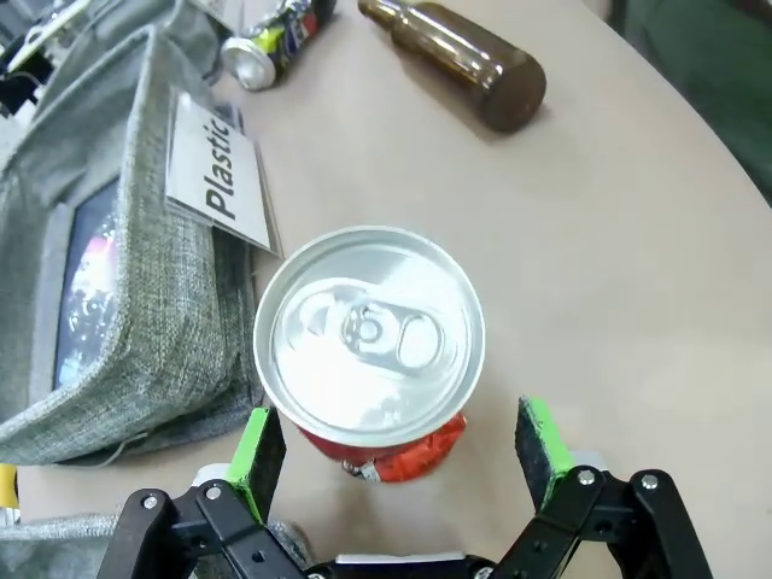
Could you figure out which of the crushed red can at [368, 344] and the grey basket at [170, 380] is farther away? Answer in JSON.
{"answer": "grey basket"}

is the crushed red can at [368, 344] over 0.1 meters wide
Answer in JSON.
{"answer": false}

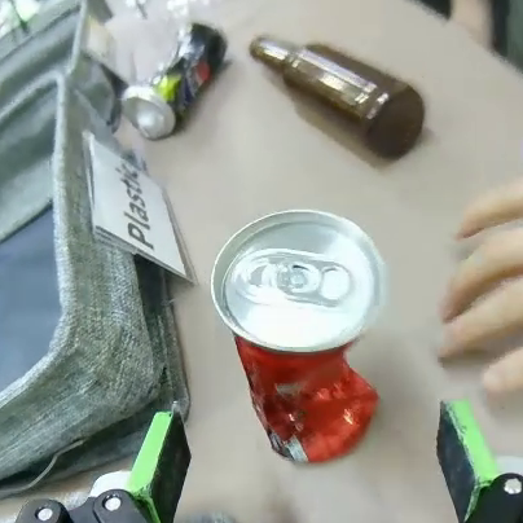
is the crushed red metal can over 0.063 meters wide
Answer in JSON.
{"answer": false}

